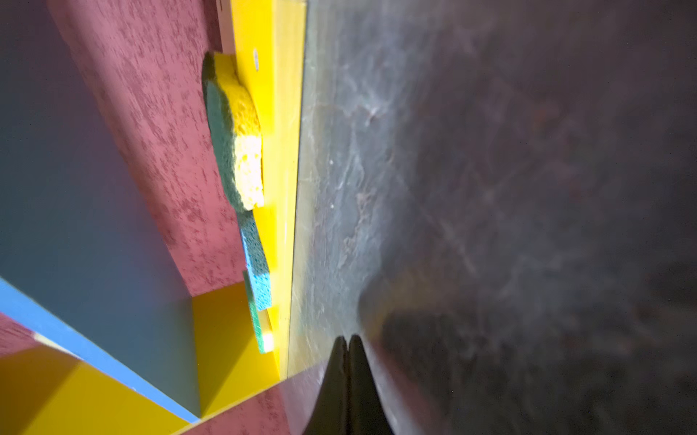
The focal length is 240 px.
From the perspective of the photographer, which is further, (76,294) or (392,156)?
(76,294)

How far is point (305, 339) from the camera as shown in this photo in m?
0.219

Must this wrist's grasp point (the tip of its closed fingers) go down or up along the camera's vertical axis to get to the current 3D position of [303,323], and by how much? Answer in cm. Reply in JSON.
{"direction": "down", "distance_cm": 4.0}

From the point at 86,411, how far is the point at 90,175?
37.0 cm

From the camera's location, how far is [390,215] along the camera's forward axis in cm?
7.1

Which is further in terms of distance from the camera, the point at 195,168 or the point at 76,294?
the point at 195,168

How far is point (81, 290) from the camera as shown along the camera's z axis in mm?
155

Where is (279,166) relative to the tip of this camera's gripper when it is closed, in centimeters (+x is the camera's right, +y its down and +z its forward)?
(-3.4, -7.4, 4.2)

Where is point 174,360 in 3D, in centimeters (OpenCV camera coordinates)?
(-20.8, 17.4, 30.3)

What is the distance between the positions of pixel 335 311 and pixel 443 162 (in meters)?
0.104

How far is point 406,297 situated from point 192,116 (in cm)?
46.7

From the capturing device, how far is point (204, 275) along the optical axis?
27.08 inches

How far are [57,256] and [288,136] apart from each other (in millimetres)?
149

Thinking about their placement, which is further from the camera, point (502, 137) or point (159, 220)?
point (159, 220)

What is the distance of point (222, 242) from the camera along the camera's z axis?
2.090 feet

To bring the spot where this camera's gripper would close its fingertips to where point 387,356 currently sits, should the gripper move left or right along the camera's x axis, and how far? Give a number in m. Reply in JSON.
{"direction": "right", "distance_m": 0.017}

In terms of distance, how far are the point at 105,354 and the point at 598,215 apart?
25.7 cm

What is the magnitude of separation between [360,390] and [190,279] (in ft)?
2.465

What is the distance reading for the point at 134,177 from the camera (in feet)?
1.415

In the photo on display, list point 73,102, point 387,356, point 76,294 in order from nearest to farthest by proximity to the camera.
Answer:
point 387,356
point 76,294
point 73,102

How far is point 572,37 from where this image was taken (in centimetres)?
3.0

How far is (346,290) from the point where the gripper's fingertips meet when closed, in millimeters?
24

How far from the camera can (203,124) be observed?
427 mm

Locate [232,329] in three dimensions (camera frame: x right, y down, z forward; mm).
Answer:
(-204, 205, 453)

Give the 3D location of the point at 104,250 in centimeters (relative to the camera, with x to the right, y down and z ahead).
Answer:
(-18.7, 2.9, 19.2)

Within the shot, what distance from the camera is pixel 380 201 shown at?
2.90 inches

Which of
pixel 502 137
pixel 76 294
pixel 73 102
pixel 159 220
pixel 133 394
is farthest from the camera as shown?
pixel 159 220
